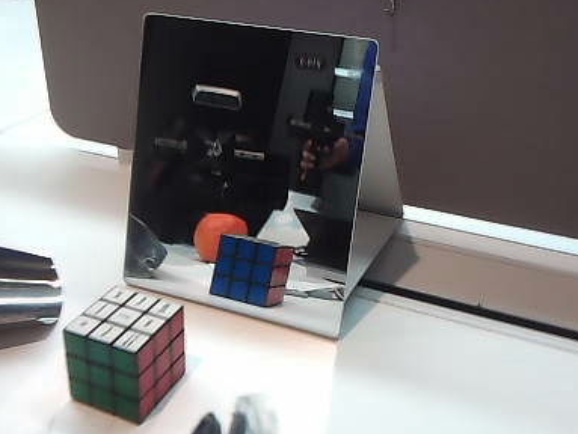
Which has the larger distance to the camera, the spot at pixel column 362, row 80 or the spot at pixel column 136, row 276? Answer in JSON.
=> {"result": "spot at pixel column 136, row 276"}
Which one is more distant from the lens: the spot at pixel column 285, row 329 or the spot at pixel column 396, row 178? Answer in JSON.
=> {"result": "spot at pixel column 396, row 178"}
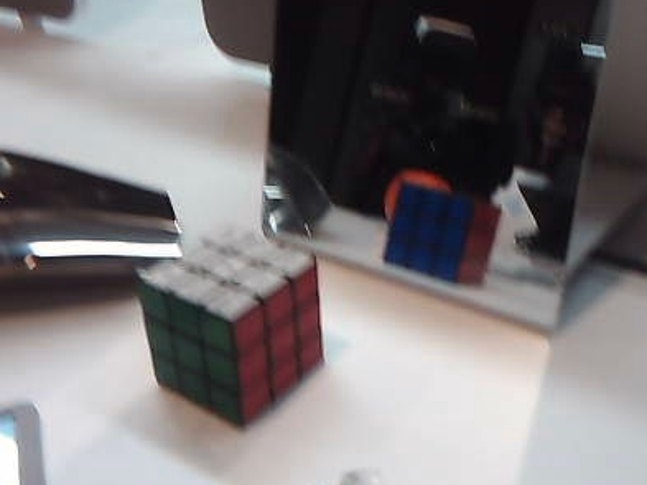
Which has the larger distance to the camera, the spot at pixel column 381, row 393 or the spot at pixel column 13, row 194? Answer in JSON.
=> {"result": "spot at pixel column 13, row 194"}
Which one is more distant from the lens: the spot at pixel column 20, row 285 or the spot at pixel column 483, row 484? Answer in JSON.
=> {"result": "spot at pixel column 20, row 285"}
